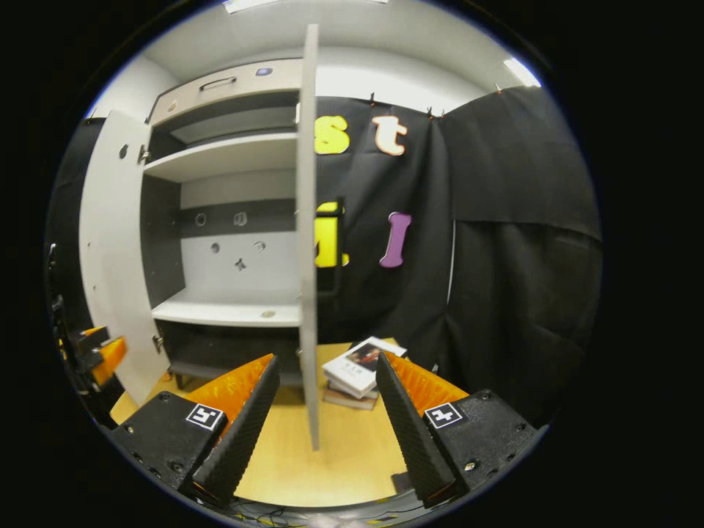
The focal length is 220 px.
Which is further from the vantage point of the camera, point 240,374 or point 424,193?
point 424,193

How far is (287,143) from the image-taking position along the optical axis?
0.39 m

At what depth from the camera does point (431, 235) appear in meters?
1.16

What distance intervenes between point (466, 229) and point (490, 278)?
0.32 m

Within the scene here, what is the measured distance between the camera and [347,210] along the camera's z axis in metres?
1.00

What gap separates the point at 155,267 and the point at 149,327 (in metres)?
0.21

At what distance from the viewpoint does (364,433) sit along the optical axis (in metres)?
0.42

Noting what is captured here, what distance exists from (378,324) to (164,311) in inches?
40.76

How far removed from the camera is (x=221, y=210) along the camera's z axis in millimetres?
596

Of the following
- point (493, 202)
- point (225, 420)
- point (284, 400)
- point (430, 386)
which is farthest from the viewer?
point (493, 202)

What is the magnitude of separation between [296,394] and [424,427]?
685 millimetres

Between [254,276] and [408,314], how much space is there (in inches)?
34.30

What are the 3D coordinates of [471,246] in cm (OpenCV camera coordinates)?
(64.9, -12.3, 106.0)

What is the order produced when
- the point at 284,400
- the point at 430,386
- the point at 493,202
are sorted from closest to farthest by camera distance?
1. the point at 430,386
2. the point at 284,400
3. the point at 493,202

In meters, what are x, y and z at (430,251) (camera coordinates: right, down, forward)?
(0.432, -0.081, 1.167)

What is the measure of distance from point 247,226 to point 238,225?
0.03 meters

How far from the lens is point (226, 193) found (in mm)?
589

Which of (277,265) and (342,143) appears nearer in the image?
(277,265)

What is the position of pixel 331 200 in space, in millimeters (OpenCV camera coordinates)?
(-88, -332, 981)

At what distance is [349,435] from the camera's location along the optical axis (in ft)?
1.34

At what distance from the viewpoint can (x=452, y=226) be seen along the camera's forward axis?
1158mm

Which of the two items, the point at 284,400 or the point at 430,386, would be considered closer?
the point at 430,386

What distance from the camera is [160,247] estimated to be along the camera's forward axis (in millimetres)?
482
